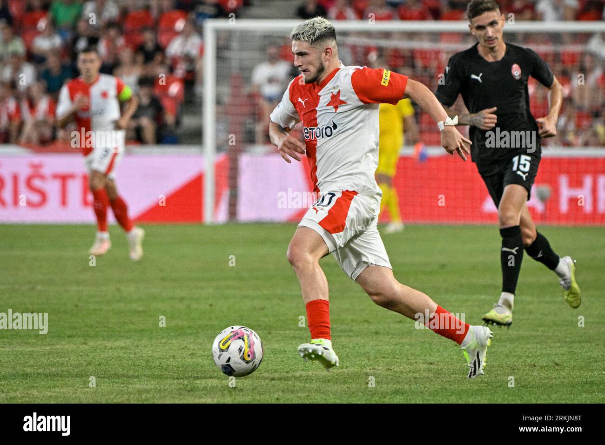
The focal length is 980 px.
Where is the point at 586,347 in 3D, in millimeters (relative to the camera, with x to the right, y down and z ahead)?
(1944, 858, 6727)

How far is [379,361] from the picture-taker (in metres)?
6.26

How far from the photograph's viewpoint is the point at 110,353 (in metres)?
6.50

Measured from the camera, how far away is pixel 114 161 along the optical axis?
41.3ft

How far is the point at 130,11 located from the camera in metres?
22.7

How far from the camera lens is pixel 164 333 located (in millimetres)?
7336

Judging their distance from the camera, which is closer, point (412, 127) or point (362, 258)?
point (362, 258)

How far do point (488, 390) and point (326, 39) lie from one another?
2.16m

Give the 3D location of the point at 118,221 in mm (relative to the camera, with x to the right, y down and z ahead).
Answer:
(-2352, -15, 12562)

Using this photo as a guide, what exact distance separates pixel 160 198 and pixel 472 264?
7.52m

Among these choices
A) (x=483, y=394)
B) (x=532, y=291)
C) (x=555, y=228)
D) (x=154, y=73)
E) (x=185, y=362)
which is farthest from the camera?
(x=154, y=73)

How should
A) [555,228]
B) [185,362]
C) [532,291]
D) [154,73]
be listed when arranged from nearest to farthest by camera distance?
1. [185,362]
2. [532,291]
3. [555,228]
4. [154,73]

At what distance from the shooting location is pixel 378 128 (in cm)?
580

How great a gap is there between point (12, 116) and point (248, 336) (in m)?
16.0

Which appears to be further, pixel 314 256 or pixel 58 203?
pixel 58 203

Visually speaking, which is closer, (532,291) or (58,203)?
(532,291)

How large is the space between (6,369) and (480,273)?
655 centimetres

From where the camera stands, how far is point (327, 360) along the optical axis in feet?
16.9

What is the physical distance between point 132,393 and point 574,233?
12.0m

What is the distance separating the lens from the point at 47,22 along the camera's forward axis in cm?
2233

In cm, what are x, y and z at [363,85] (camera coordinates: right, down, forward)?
(35, -78, 559)

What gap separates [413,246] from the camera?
14.2 meters

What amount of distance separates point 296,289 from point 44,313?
8.81ft
